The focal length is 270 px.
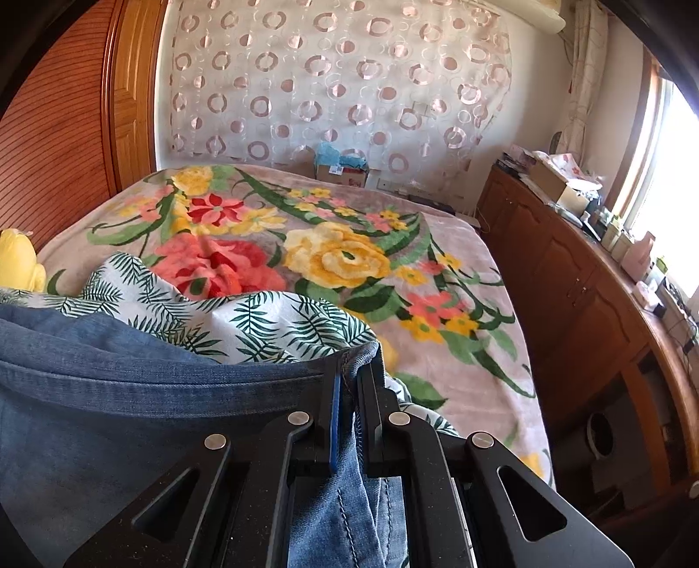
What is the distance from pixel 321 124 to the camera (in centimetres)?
151.0

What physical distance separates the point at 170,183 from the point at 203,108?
3.208ft

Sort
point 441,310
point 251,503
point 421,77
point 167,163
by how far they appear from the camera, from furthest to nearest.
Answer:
point 167,163
point 421,77
point 441,310
point 251,503

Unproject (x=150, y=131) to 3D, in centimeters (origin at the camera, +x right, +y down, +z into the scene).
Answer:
(-134.9, -122.0, 132.8)

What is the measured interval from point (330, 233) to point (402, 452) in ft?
2.879

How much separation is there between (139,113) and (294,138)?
3.689ft

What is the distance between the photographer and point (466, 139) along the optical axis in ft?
4.831

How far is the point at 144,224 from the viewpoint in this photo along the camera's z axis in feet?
2.292

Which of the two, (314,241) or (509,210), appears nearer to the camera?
(314,241)

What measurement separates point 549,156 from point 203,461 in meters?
1.909

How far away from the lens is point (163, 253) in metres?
0.641

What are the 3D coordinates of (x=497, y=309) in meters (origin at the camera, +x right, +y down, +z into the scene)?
(0.473, 0.010, 0.776)

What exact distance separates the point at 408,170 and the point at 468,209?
0.542m

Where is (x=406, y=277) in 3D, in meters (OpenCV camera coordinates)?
(0.187, -0.085, 0.822)

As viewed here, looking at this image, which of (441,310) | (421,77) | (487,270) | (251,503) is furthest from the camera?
(421,77)

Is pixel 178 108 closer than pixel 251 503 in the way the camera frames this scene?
No

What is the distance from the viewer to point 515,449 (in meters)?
0.453

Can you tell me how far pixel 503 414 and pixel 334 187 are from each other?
1.078 meters

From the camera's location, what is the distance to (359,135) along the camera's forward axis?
1558 mm

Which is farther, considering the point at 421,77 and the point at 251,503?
the point at 421,77

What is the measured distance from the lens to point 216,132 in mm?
1491

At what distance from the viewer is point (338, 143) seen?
1.598 meters

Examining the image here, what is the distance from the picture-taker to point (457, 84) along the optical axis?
4.003 ft
